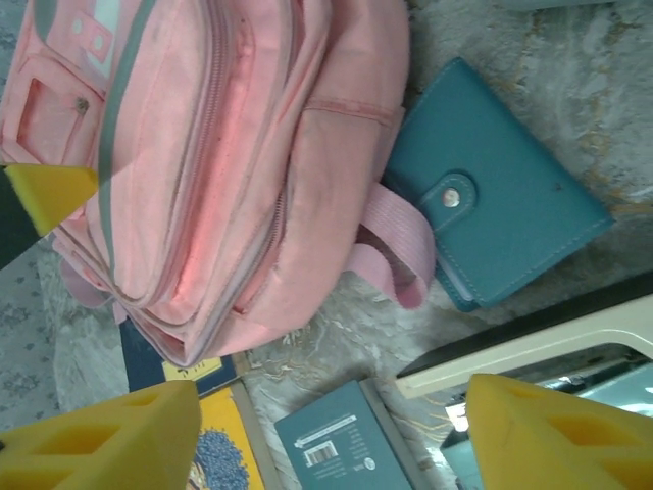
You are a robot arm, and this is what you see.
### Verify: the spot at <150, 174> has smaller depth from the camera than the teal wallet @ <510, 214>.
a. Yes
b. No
b

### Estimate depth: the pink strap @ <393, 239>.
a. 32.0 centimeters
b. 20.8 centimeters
b

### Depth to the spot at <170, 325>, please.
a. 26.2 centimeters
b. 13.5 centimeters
a

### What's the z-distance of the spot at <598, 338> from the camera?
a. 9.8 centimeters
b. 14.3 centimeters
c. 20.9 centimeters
b

